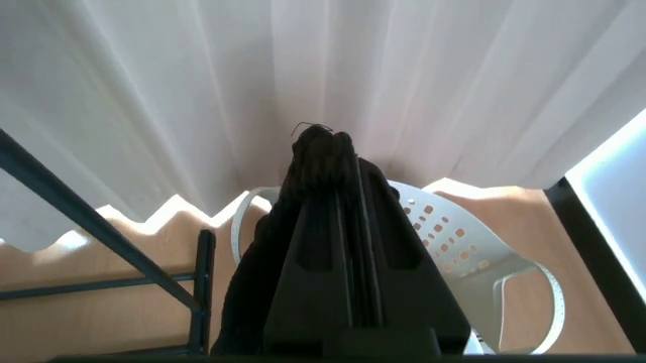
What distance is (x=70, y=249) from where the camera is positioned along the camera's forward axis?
0.84 m

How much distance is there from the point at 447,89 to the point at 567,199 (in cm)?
61.3

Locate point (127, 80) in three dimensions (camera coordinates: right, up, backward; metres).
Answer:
(-0.301, 0.157, -0.497)

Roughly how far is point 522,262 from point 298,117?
0.45 m

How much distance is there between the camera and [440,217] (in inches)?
24.58

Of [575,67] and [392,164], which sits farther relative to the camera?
[392,164]

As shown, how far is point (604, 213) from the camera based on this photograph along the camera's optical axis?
2.768ft

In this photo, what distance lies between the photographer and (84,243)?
0.85 m

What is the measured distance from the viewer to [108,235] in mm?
409

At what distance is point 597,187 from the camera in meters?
0.86

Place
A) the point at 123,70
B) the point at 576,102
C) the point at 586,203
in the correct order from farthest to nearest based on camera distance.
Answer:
the point at 586,203 → the point at 576,102 → the point at 123,70

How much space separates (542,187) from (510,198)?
0.09 meters

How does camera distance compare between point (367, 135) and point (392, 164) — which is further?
point (392, 164)

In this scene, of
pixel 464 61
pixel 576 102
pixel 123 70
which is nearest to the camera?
pixel 123 70

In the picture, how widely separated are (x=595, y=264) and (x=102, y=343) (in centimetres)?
123.1

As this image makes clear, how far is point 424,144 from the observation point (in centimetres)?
77.0

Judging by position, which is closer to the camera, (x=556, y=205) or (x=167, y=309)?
(x=167, y=309)

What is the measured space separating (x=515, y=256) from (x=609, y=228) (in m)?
0.54

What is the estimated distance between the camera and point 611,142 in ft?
2.62

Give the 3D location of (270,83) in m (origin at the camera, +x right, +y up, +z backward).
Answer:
(-0.090, 0.166, -0.547)

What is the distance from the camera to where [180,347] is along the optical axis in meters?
0.72

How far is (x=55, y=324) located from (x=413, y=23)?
969mm

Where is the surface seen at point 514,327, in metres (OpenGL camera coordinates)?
(0.455, -0.347, -0.779)
